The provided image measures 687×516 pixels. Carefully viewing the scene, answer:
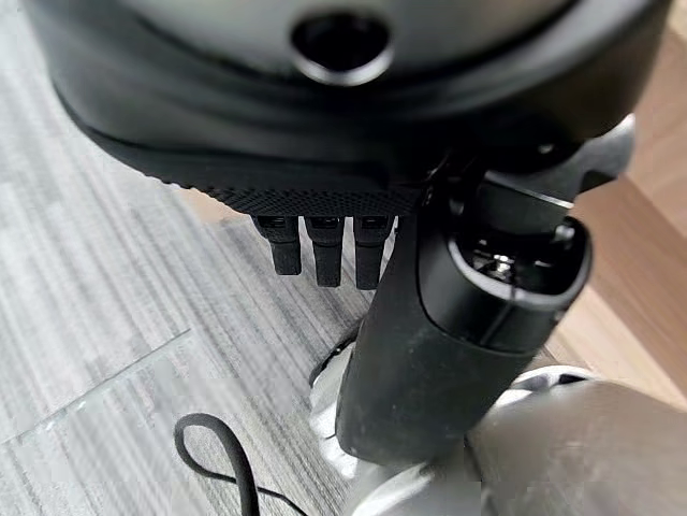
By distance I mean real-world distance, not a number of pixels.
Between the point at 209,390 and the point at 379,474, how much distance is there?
19.03 inches

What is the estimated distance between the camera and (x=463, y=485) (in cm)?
12.7

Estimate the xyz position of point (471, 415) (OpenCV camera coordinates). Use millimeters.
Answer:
(30, 38, 86)

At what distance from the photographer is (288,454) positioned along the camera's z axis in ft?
1.789

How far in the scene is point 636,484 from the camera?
0.106 m

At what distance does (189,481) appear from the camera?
525mm

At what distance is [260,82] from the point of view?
0.146ft

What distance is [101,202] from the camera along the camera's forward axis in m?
0.636

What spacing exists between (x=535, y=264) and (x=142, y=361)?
0.669 m

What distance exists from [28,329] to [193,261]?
295 mm

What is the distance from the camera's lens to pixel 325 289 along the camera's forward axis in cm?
62.2

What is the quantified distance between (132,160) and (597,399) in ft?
0.607

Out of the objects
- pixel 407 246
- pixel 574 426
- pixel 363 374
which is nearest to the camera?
pixel 407 246

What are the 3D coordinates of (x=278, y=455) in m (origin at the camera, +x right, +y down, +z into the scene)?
(-0.133, 0.307, 0.544)

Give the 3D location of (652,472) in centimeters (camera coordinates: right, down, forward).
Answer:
(9.9, 6.8, 10.9)

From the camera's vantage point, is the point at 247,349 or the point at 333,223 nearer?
the point at 333,223

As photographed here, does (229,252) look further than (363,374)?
Yes

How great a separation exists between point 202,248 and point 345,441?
580 millimetres

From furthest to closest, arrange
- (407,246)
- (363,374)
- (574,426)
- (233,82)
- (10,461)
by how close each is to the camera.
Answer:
1. (10,461)
2. (574,426)
3. (363,374)
4. (407,246)
5. (233,82)

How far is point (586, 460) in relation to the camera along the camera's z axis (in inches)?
4.64

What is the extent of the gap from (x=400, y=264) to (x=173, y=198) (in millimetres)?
699

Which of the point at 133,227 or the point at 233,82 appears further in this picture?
the point at 133,227

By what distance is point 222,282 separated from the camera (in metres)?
0.611
